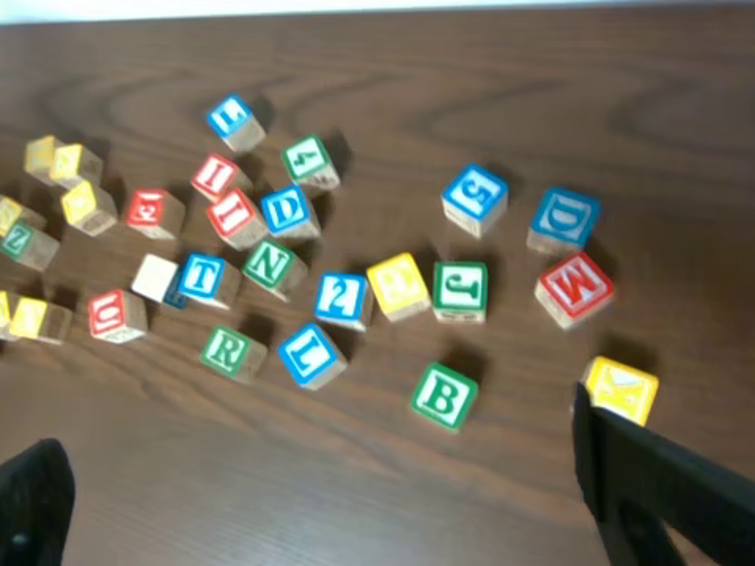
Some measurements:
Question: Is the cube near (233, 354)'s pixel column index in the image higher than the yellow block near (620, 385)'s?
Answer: no

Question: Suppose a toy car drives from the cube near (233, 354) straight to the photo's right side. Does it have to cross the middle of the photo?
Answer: yes

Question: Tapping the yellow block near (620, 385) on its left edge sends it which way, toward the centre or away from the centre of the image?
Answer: away from the centre

